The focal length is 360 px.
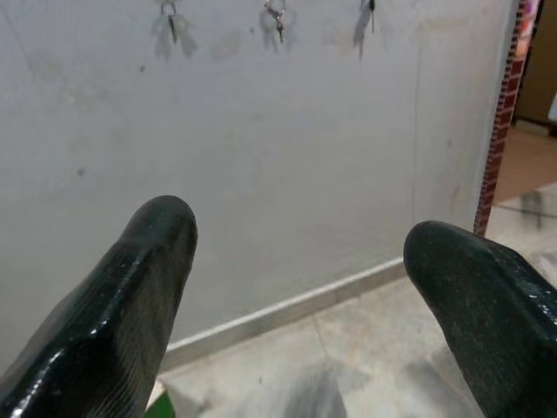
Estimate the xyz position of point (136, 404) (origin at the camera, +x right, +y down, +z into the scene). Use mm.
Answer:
(-28, 38, 68)

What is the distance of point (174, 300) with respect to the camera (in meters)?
0.087

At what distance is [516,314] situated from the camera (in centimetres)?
6.3

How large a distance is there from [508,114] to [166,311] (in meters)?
1.309

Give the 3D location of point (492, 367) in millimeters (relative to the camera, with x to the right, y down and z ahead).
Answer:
(41, 32, 69)

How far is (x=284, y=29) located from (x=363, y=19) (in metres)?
0.203

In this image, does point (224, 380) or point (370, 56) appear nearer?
point (370, 56)

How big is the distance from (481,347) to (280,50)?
0.821 m

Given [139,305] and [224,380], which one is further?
[224,380]

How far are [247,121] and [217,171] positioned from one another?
0.142 metres

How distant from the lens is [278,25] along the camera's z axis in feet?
2.533

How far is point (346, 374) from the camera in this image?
101.0 centimetres

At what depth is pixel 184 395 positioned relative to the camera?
3.300 feet

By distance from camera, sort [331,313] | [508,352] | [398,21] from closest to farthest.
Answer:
[508,352] → [398,21] → [331,313]

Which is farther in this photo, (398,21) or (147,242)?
(398,21)

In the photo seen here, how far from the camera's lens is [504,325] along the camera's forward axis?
65 mm

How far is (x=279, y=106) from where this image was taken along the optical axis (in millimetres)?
851

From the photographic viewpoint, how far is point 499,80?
106.3 centimetres

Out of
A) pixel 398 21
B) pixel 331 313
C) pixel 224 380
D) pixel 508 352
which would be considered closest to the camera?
pixel 508 352

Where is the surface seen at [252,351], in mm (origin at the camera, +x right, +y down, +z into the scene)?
(-89, 454, 1105)

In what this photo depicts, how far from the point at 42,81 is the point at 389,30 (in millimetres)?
772

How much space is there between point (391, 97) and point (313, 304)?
0.686 meters

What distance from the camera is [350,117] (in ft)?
3.053
